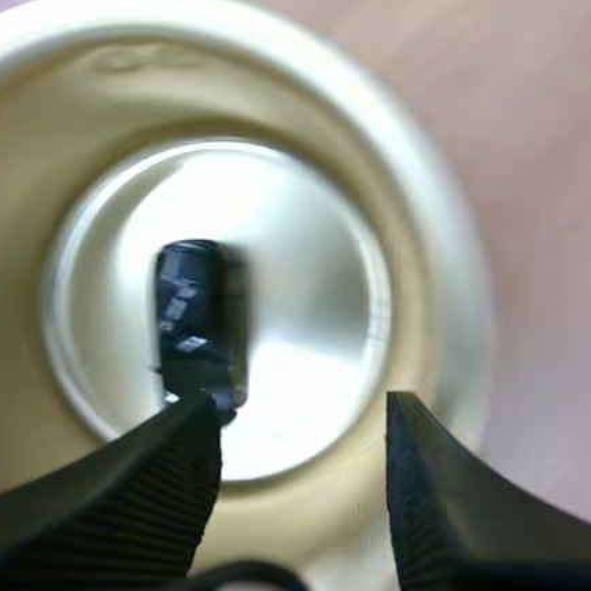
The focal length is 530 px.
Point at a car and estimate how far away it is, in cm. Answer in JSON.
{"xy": [198, 316], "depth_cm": 17.9}
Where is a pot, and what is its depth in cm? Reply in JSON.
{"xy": [428, 207], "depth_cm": 12.9}
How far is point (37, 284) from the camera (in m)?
0.187
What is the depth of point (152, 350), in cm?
19.8
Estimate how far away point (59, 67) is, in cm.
13.8
